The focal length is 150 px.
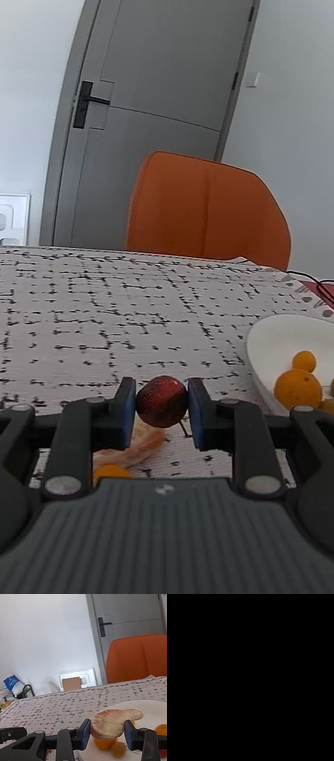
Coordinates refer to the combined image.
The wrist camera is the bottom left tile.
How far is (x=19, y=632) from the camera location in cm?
185.4

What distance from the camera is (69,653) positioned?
5.944 feet

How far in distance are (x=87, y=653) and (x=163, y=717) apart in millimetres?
1568

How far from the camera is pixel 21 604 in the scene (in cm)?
172.8

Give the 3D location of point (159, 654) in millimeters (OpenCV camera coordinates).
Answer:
(425, -140, 742)

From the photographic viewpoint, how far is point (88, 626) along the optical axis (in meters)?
1.674

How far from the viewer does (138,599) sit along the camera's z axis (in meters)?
1.463

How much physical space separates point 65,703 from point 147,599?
1604mm

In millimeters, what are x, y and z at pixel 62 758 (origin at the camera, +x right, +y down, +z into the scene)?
(-11, 38, 61)

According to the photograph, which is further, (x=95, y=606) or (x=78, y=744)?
(x=95, y=606)

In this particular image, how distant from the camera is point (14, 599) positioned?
5.634 ft

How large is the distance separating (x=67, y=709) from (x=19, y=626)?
1831 millimetres

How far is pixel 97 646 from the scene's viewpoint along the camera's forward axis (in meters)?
1.713

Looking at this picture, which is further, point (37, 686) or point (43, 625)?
point (37, 686)

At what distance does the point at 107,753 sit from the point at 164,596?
5.671 feet

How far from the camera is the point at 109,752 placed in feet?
0.719

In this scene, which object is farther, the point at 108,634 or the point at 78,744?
the point at 108,634
